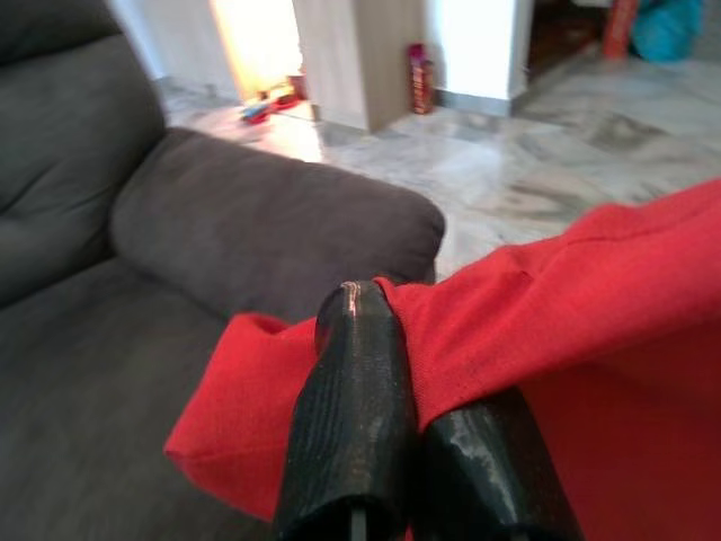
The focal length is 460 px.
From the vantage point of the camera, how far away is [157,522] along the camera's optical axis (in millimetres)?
437

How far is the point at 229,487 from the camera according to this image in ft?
0.288

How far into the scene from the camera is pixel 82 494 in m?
0.439

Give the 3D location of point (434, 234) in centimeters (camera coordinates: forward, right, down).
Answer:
(55.5, 8.7, -3.9)

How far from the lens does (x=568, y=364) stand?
6.0cm

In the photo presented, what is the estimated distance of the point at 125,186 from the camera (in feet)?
2.633

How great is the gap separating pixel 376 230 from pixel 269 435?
0.450 meters

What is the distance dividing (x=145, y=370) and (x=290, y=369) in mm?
514

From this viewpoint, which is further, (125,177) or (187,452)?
(125,177)

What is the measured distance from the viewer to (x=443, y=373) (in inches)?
2.45

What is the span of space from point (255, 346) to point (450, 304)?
0.146 feet

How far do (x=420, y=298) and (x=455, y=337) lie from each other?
1.6 cm

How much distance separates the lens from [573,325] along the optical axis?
6.0 cm

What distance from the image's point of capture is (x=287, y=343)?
0.316ft

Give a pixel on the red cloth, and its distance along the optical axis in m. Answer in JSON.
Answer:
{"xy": [564, 304], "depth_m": 0.063}

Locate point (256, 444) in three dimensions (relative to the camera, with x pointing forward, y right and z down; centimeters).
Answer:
(8.5, -2.0, 3.3)

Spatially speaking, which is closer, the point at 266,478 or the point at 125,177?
the point at 266,478

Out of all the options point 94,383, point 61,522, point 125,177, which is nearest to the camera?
point 61,522
